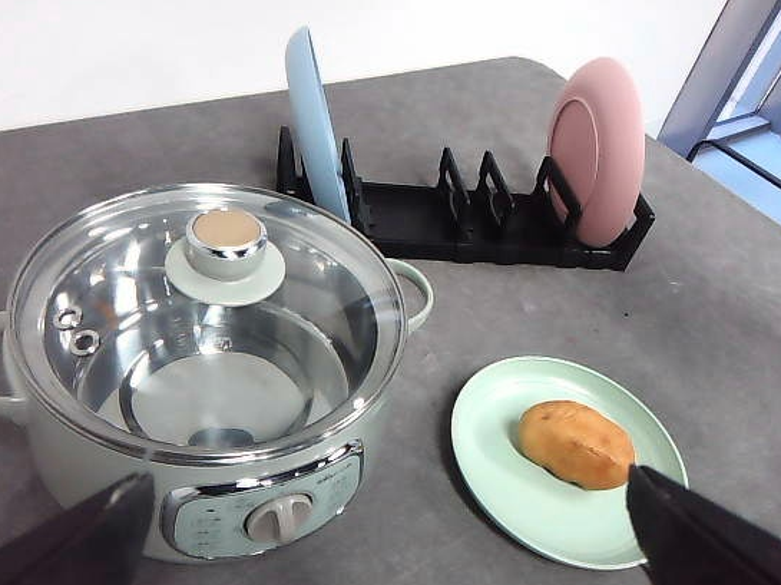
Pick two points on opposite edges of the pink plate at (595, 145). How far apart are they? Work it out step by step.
True span ≈ 19.4 cm
Edges: (596, 59), (596, 247)
Span in the image = 247 - 59 = 188 px
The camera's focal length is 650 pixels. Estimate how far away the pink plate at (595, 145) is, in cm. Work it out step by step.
Depth = focal length × true span / span in the image = 650 × 19.4 / 188 = 67.1 cm
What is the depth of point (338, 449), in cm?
38.2
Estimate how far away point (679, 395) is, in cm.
64.7
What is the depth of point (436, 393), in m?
0.586
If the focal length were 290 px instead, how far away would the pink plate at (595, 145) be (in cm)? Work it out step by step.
Depth = focal length × true span / span in the image = 290 × 19.4 / 188 = 29.9 cm
